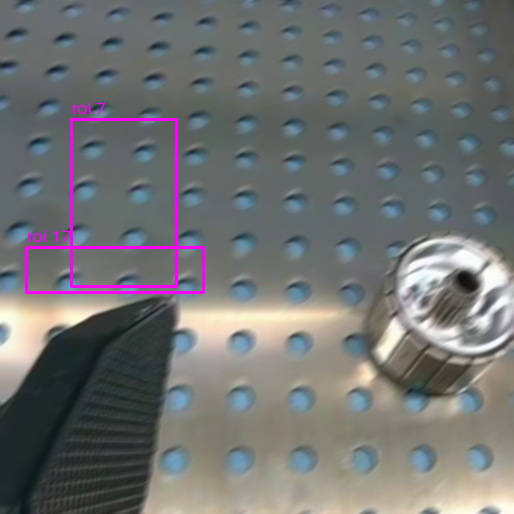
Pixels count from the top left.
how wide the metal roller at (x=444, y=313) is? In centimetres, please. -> about 5.0 centimeters
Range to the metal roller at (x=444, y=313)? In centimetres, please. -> about 18.1 centimeters
